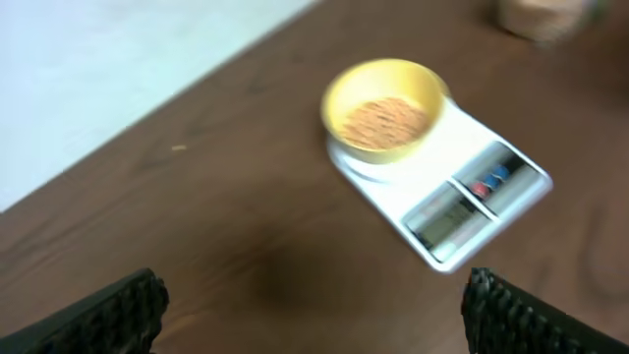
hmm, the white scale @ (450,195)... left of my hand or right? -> For the white scale @ (450,195), it's right.
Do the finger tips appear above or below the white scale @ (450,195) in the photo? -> In the photo, the finger tips are below the white scale @ (450,195).
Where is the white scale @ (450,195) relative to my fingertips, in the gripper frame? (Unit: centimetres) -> Shift 13.5 cm right, 8.4 cm down and 20.9 cm forward.
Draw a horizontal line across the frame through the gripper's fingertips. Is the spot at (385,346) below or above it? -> The spot at (385,346) appears below the gripper's fingertips in the frame.
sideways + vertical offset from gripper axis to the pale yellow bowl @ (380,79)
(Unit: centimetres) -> Translate 7.2 cm right and 1.4 cm up.
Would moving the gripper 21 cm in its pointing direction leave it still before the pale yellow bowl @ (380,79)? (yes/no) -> Yes
